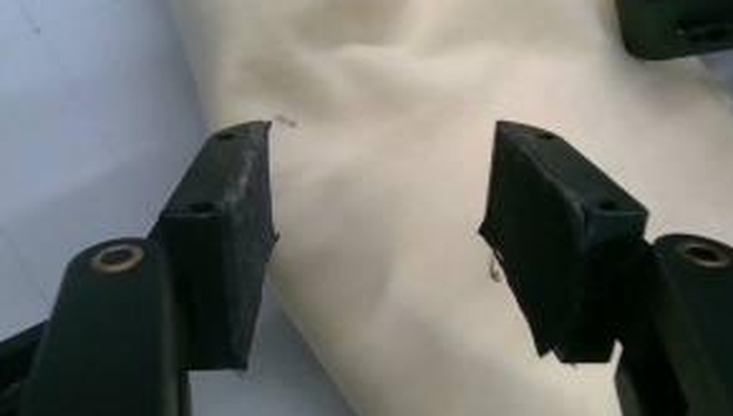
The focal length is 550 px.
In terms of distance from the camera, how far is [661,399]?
0.07 m

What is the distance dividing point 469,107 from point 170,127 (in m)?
0.10

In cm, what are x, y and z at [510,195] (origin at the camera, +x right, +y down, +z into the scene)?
(2.8, -0.2, 10.7)

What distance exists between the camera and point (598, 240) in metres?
0.08

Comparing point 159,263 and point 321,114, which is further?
point 321,114

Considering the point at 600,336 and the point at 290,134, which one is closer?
the point at 600,336

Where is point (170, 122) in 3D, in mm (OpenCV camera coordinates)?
(-63, -28, 174)

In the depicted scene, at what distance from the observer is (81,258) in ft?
0.25

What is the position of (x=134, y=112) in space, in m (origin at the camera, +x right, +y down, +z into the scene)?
(-0.074, -0.030, 0.171)

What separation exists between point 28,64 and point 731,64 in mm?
303

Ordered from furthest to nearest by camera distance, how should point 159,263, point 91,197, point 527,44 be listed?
1. point 527,44
2. point 91,197
3. point 159,263

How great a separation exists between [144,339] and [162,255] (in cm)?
1.7

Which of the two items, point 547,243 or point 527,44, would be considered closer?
point 547,243

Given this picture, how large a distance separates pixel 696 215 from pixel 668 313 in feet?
0.62

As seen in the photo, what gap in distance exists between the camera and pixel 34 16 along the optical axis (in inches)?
6.69

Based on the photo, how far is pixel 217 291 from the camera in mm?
83

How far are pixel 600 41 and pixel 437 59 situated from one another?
84 mm

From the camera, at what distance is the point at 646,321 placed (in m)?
0.08

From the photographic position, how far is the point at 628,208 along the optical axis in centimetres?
8.1

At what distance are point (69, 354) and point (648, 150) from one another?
9.23 inches

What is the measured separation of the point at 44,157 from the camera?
0.521ft

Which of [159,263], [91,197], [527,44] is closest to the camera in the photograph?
[159,263]

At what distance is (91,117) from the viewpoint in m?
0.17
